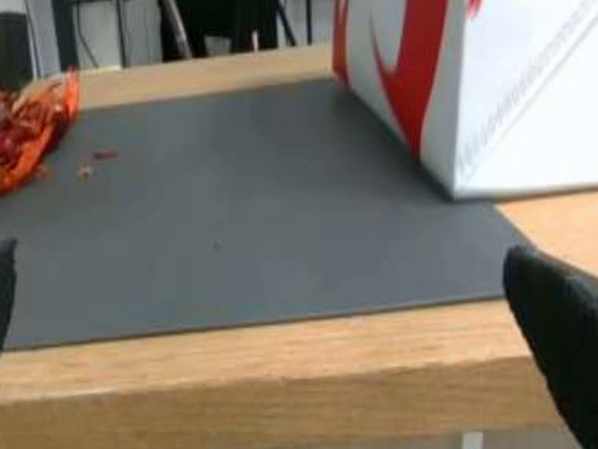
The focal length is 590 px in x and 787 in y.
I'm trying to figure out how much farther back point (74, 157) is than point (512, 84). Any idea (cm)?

14.1 cm

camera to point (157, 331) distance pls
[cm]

20.0 cm

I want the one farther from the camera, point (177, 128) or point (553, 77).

Point (177, 128)

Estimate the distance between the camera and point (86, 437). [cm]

17.5 cm

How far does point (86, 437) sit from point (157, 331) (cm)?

3.7 cm

